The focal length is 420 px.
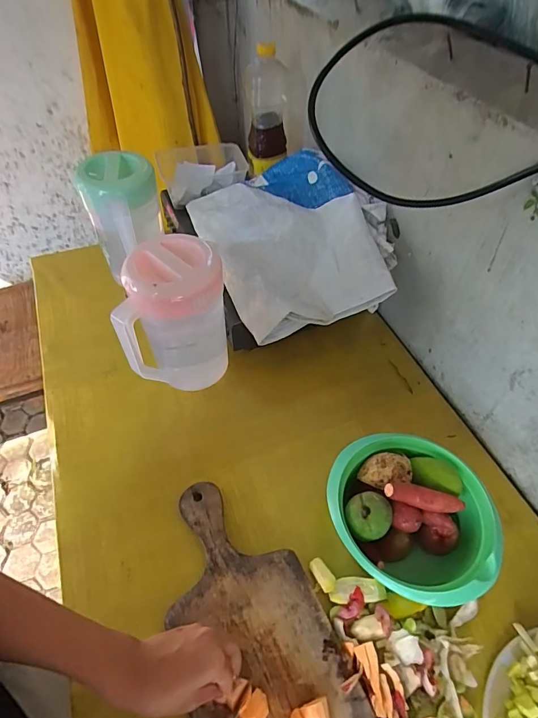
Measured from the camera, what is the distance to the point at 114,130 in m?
1.07

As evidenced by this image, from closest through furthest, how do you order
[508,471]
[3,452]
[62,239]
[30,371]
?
[508,471] < [30,371] < [62,239] < [3,452]

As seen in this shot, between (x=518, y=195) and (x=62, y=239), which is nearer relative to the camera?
(x=518, y=195)

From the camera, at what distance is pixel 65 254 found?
87.9cm

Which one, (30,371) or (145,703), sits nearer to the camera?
(145,703)

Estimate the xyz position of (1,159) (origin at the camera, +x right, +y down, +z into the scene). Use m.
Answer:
(-0.673, -0.501, 1.047)

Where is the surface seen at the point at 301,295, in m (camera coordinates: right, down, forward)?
(0.051, -0.099, 0.650)

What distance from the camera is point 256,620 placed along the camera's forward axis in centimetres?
47.1

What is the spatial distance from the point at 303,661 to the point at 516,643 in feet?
0.78

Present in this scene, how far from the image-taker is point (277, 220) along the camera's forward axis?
0.70 meters

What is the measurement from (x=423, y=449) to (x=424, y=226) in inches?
12.39

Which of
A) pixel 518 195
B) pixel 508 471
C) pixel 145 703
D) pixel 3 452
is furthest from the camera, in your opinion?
pixel 3 452

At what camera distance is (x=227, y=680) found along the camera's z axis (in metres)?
0.40

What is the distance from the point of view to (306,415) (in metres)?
0.66

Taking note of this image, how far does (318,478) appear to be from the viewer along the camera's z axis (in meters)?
0.58

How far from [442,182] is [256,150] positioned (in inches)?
14.93

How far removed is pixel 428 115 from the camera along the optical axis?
51.7 centimetres

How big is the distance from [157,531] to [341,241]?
0.51 m

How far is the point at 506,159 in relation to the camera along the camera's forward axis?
43.9cm

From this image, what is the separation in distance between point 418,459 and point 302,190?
49.1cm

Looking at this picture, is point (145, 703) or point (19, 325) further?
point (19, 325)

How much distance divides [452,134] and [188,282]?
360 mm

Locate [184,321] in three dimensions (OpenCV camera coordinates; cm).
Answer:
(-12.5, -5.5, 61.6)
